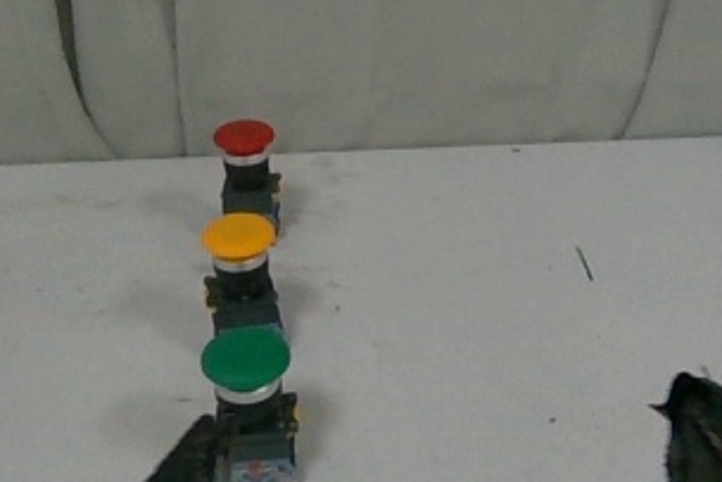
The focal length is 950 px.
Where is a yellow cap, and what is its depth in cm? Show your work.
Pixel: (238, 236)
Endpoints: (203, 237), (274, 237)
Span in the image = 274 − 203 = 71 px
True span ≈ 3.7 cm
Depth = focal length × true span ÷ span in the image = 950 × 3.7 ÷ 71 = 49.5 cm
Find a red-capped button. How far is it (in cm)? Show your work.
Pixel: (243, 136)
Endpoints: (214, 137), (274, 137)
Span in the image = 274 − 214 = 60 px
True span ≈ 3.6 cm
Depth = focal length × true span ÷ span in the image = 950 × 3.6 ÷ 60 = 57.0 cm
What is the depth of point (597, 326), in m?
0.536
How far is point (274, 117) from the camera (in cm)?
69.7
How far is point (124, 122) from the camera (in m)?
0.695
